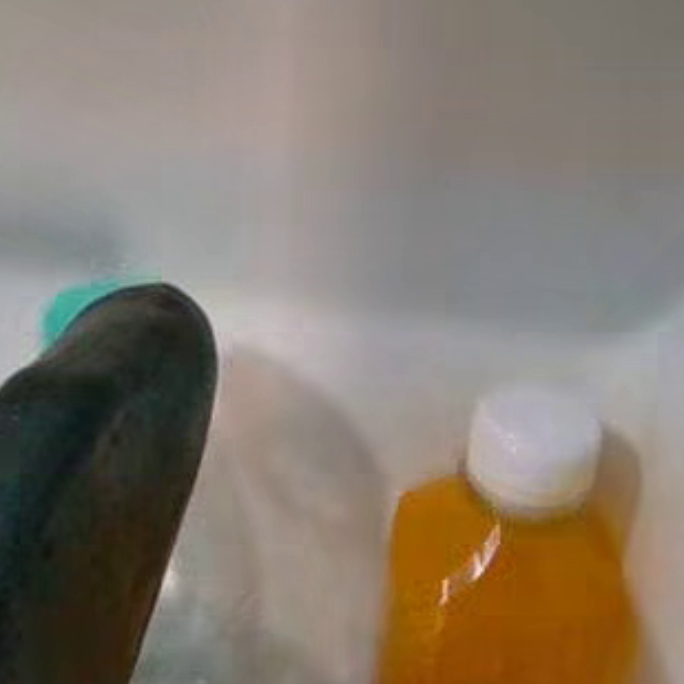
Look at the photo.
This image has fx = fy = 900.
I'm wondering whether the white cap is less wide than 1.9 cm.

No

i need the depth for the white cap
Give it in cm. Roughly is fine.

21 cm

